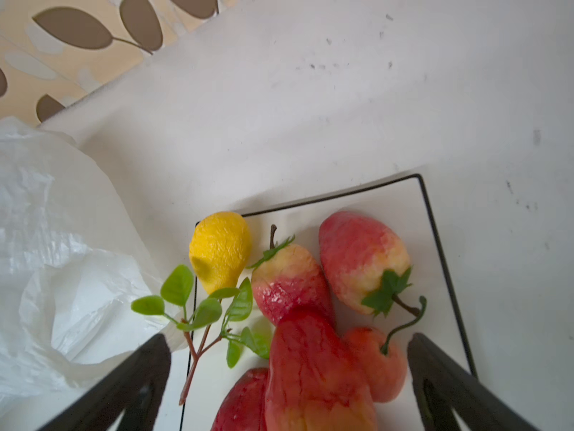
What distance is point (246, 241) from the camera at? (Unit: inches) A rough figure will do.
approx. 8in

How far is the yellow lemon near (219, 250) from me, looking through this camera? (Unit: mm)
approx. 191mm

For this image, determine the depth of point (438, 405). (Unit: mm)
approx. 81mm

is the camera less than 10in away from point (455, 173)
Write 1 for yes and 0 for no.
1

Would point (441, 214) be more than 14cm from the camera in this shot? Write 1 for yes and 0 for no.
1

